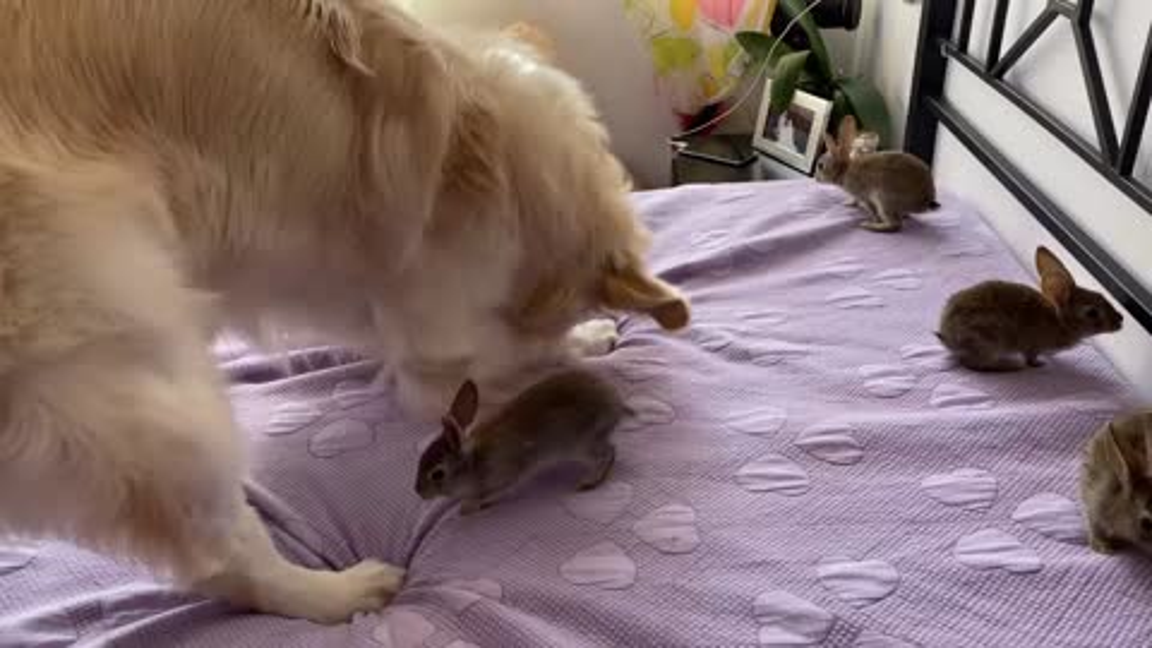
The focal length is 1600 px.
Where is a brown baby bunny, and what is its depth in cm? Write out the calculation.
Pixel: (522, 440)
Opposite edges: (416, 481), (622, 404)
Size in pixels = √((622 - 416)² + (481 - 404)²) = 220 px
Actual size ≈ 15.5 cm
Distance from the camera = focal length · actual size / size in pixels = 1600 · 15.5 / 220 = 112.7 cm
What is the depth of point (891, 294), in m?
1.311
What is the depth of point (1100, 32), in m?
1.236
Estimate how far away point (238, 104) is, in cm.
105.3
